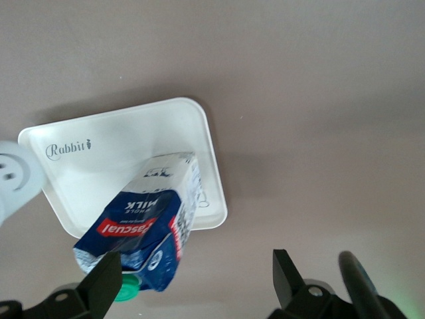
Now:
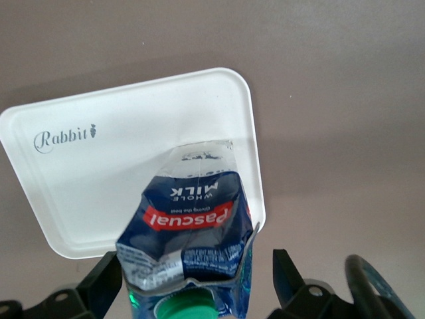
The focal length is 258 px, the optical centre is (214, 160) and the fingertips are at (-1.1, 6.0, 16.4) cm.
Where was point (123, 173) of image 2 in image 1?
[114, 175]
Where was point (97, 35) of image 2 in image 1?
[85, 72]
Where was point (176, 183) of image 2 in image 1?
[133, 198]
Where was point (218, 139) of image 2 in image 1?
[185, 151]
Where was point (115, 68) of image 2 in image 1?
[101, 96]
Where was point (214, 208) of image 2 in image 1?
[146, 221]
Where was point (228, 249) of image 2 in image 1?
[132, 254]
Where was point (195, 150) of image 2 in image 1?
[158, 166]
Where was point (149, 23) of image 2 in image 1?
[124, 62]
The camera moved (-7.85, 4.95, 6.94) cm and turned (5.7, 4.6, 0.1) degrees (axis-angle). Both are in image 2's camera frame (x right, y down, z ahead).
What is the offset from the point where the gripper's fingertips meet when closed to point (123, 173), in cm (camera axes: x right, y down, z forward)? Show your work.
Same point in image 1: (114, 175)
Lens distortion: small
Without the rotation = (114, 175) rotated by (-5.7, -4.6, -0.1) degrees = (88, 202)
Disparity in x = 88 − 123 = -35 px
Pixels from centre = 88 − 214 = -126 px
Depth = (focal length × move right − pixels from centre × move ahead) ÷ disparity = (258 × (-7.85) − (-126) × 6.94) ÷ (-35) = (-2025.3 − (-874.44)) ÷ (-35) = -1150.86 ÷ (-35) = 32.9 cm
Right of the camera = (x − centre x) × depth ÷ focal length = (123 − 214) × 32.9 ÷ 258 = -11.6 cm
Down from the camera = (y − centre y) × depth ÷ focal length = (173 − 160) × 32.9 ÷ 258 = 1.7 cm
Offset = (right, down, depth) − fingertips = (-11.6, 1.7, 32.9) − (-1.1, 6.0, 16.4) = (-10.5, -4.3, 16.5) cm
If I closed now, would that point be between the fingertips? no
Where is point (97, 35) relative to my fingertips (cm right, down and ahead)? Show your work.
Same point in image 1: (85, 72)
Lens distortion: small
Without the rotation = (85, 72) rotated by (-5.7, -4.6, -0.1) degrees = (62, 97)
Disparity in y = 97 − 35 = 62 px
Pixels from centre = 97 − 160 = -63 px
Depth = (focal length × move down − pixels from centre × move ahead) ÷ disparity = (258 × 4.95 − (-63) × 6.94) ÷ 62 = (1277.1 − (-437.22)) ÷ 62 = 1714.32 ÷ 62 = 27.7 cm
Right of the camera ≈ -12.7 cm
Down from the camera ≈ -13.6 cm
Offset = (right, down, depth) − fingertips = (-12.7, -13.6, 27.7) − (-1.1, 6.0, 16.4) = (-11.6, -19.6, 11.3) cm
If I closed now, would that point be between the fingertips? no
